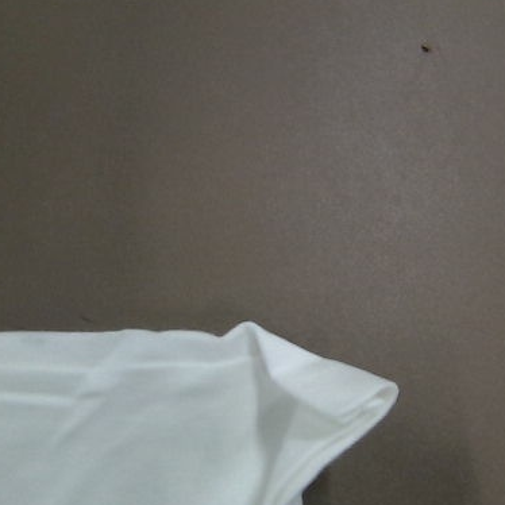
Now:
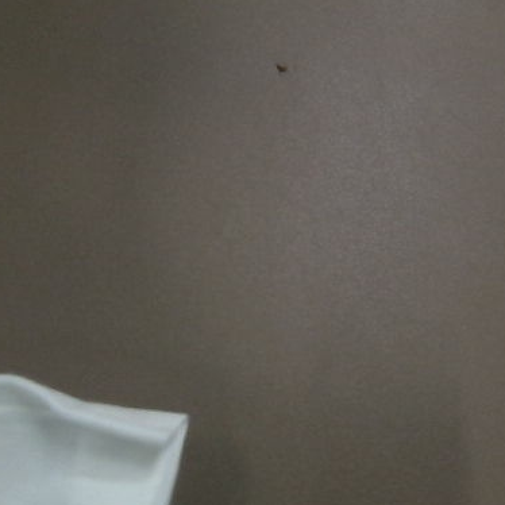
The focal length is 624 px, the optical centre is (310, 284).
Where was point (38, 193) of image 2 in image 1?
[233, 175]
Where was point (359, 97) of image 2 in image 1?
[500, 71]
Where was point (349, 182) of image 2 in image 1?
[502, 149]
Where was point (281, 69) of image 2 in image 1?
[425, 49]
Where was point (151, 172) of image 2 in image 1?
[328, 150]
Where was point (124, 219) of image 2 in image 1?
[311, 193]
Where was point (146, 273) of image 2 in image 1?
[337, 241]
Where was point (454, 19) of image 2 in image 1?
out of view
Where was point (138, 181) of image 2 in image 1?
[317, 159]
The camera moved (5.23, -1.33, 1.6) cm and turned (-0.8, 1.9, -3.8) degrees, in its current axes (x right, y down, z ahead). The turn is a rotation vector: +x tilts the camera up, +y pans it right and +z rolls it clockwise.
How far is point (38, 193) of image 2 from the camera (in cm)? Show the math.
Match in image 1: (233, 175)
Lens distortion: small
With the camera's turn undone = (233, 175) rotated by (0.8, -1.9, 3.8) degrees = (219, 160)
Parallax in x = 219 - 38 = 181 px
Pixels from centre = 219 - 310 = -91 px
Depth = (focal length * move right - pixels from centre * move ahead) / parallax = (624 * 5.23 - (-91) * 1.6) / 181 = (3263.52 - (-145.6)) / 181 = 3409.12 / 181 = 18.8 cm
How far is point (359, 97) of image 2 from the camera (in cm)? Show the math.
Match in image 1: (500, 71)
Lens distortion: small
With the camera's turn undone = (500, 71) rotated by (0.8, -1.9, 3.8) degrees = (492, 76)
Parallax in x = 492 - 359 = 133 px
Pixels from centre = 492 - 310 = 182 px
Depth = (focal length * move right - pixels from centre * move ahead) / parallax = (624 * 5.23 - 182 * 1.6) / 133 = (3263.52 - 291.2) / 133 = 2972.32 / 133 = 22.3 cm
